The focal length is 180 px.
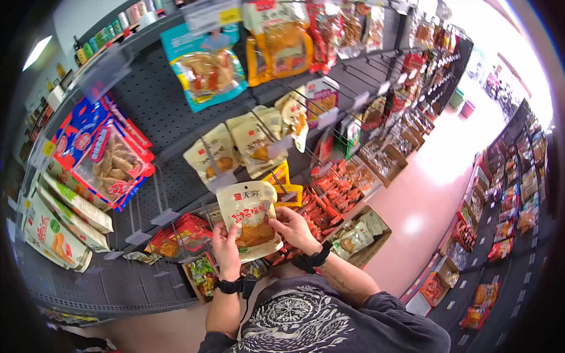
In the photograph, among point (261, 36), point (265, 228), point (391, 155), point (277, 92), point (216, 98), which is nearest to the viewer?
point (261, 36)

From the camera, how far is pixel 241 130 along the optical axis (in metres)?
0.47

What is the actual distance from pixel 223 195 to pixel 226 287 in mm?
222

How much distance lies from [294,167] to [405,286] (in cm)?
151.2

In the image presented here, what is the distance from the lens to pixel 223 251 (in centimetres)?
37.6

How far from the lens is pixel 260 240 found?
0.45 metres

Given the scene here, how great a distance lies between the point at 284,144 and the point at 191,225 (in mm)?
490

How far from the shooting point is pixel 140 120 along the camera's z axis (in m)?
0.33

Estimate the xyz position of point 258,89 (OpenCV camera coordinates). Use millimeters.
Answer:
(-70, -257, 494)

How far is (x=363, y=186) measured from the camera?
145.5cm

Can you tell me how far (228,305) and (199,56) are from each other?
0.57 m

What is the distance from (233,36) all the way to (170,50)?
0.412ft

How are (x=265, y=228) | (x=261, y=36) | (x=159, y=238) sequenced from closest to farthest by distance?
(x=261, y=36) → (x=265, y=228) → (x=159, y=238)

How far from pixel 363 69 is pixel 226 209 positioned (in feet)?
2.47

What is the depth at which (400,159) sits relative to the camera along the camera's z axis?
144.7 centimetres

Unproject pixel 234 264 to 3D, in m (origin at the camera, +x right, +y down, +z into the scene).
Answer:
(-0.111, 0.206, 0.381)

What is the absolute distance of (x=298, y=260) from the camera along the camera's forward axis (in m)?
0.41

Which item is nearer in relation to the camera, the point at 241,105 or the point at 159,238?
the point at 241,105

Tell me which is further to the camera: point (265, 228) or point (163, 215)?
point (265, 228)

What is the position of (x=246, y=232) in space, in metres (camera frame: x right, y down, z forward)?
(-0.090, 0.141, 0.439)

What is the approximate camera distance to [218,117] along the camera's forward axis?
0.46 metres

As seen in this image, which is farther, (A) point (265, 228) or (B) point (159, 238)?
(B) point (159, 238)

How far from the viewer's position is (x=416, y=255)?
158.9cm
